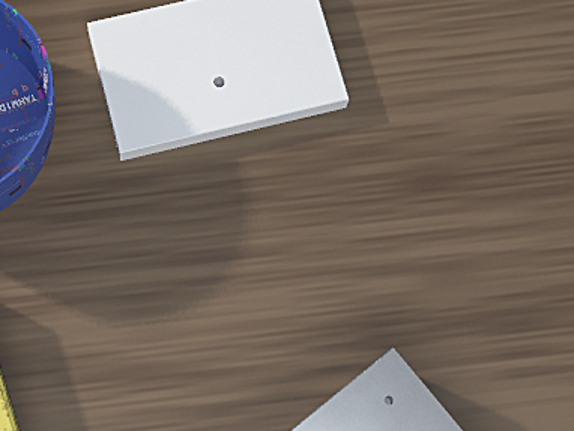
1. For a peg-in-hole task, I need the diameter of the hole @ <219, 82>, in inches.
0.2 in.
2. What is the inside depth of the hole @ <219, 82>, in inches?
0.4 in.
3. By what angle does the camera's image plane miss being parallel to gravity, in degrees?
75°.
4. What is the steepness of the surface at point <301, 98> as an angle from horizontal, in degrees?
0°.
